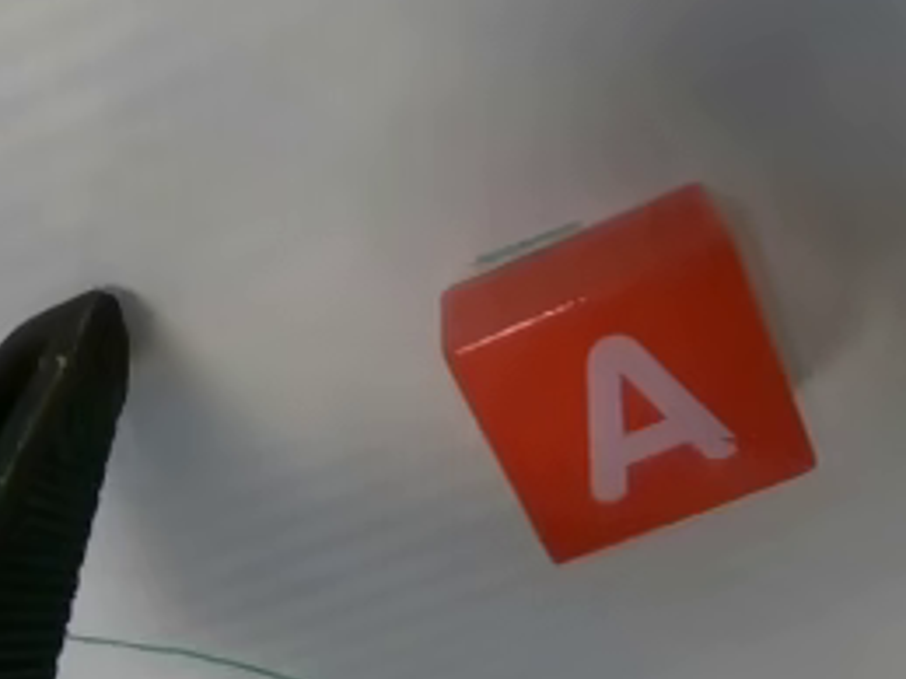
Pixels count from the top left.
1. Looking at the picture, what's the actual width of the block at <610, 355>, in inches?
1.1
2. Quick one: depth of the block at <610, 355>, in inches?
4.3
